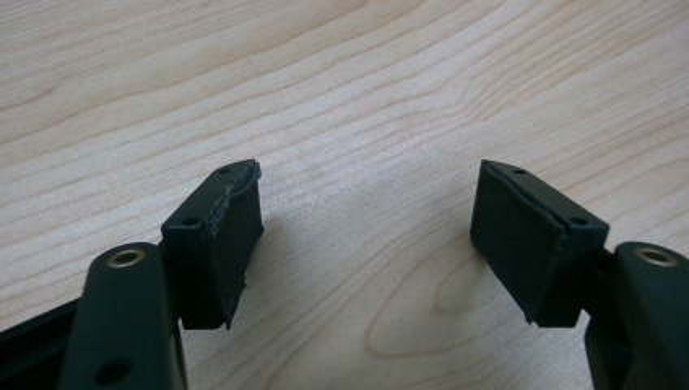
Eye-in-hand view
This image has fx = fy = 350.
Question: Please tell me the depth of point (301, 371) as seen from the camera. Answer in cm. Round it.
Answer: about 9 centimetres

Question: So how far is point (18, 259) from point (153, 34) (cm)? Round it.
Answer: about 10 centimetres

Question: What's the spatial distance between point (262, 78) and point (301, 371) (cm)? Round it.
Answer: about 10 centimetres

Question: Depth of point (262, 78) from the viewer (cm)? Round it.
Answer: about 14 centimetres

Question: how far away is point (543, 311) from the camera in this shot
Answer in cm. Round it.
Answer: about 7 centimetres

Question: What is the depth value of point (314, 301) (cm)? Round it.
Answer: about 10 centimetres

